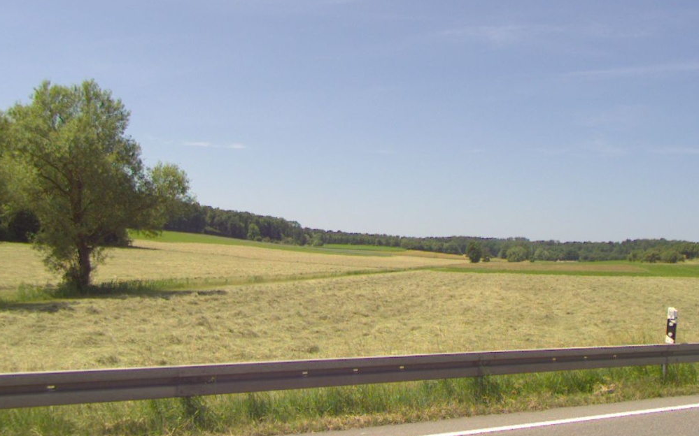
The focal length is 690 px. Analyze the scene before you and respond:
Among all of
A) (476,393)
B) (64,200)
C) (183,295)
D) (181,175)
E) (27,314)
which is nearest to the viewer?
(476,393)

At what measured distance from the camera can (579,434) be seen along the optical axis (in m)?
7.03

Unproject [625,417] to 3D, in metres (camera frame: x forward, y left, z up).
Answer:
(8.02, -3.16, -2.22)

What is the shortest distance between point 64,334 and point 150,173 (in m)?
26.7

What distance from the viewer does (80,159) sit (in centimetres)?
4457

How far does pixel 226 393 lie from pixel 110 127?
145 feet

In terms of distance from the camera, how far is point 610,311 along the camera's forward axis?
1894 inches

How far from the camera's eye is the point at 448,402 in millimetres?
8102

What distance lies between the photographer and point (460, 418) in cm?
766

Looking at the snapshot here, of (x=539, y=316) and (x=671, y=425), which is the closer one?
(x=671, y=425)

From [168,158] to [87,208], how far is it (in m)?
7.38

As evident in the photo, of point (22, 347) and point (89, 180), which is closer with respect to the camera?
point (22, 347)

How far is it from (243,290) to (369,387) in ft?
133

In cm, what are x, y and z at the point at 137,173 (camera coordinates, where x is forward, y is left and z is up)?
(5157, 1606, 322)

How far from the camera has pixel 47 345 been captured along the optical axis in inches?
831

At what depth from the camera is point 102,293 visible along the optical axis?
134 feet

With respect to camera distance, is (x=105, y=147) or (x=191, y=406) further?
(x=105, y=147)

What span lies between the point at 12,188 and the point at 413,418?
111 feet

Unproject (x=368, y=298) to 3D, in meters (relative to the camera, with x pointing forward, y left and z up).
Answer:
(47.19, -1.22, -5.38)

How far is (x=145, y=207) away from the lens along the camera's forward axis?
51.2 meters

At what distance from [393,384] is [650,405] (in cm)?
335

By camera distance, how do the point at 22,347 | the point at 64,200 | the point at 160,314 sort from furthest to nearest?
the point at 64,200 > the point at 160,314 > the point at 22,347

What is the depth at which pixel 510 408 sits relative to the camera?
326 inches
